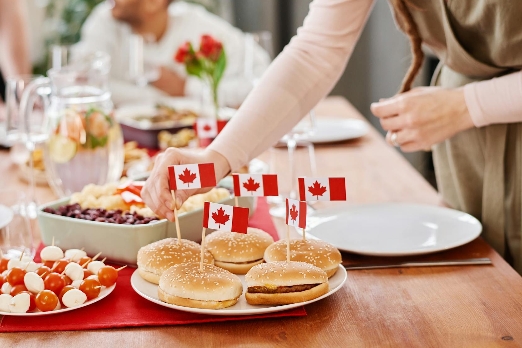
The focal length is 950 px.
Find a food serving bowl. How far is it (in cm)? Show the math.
Location: (120, 233)
Edge pixels: (41, 237), (252, 213)
Size in pixels = sqrt((252 - 41)**2 + (237 - 213)**2) = 212 px
Real size ~ 28.9 cm
Distance from the camera = focal length * real size / size in pixels = 950 * 28.9 / 212 = 129.5 cm
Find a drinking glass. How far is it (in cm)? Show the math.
Location: (17, 131)
Edge pixels: (21, 75), (31, 216)
Size in pixels = sqrt((31 - 21)**2 + (216 - 75)**2) = 141 px
Real size ~ 25.2 cm
Distance from the camera = focal length * real size / size in pixels = 950 * 25.2 / 141 = 169.8 cm
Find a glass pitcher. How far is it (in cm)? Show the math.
Location: (79, 130)
Edge pixels: (66, 67), (88, 183)
Size in pixels = sqrt((88 - 66)**2 + (183 - 67)**2) = 118 px
Real size ~ 19.8 cm
Distance from the camera = focal length * real size / size in pixels = 950 * 19.8 / 118 = 159.4 cm
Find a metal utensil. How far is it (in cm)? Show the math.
Location: (418, 264)
Edge pixels: (345, 267), (490, 261)
Size in pixels = sqrt((490 - 345)**2 + (267 - 261)**2) = 145 px
Real size ~ 19.4 cm
Distance from the camera = focal length * real size / size in pixels = 950 * 19.4 / 145 = 127.1 cm
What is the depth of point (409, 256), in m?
1.293
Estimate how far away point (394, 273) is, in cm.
124.9
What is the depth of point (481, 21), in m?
1.374
